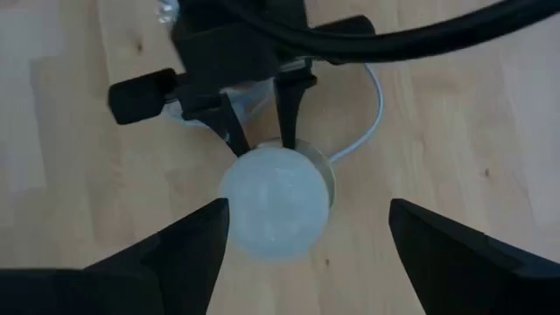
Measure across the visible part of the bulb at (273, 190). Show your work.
Actual size ≈ 6.5 cm
Edges: (262, 145), (289, 255)
Size in the image = √((289 − 262)² + (255 − 145)²) = 113 px
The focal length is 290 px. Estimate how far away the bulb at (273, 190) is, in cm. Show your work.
Distance from the camera = focal length × actual size / size in the image = 290 × 6.5 / 113 = 16.7 cm
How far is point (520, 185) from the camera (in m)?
0.27
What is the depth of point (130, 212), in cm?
28.9
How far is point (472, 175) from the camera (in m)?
0.27
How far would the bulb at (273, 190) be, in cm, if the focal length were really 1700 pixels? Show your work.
Distance from the camera = focal length × actual size / size in the image = 1700 × 6.5 / 113 = 97.8 cm
